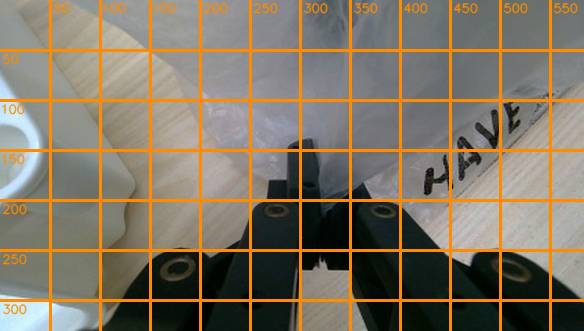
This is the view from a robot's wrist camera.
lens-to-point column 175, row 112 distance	15.4 cm.
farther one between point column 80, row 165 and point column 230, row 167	Point column 230, row 167.
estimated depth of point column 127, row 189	13.4 cm.
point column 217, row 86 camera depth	14.7 cm.
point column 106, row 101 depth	15.7 cm.
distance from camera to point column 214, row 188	14.2 cm.
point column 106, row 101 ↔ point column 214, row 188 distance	7.7 cm.
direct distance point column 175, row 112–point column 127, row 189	4.5 cm.
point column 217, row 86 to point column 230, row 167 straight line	4.1 cm.
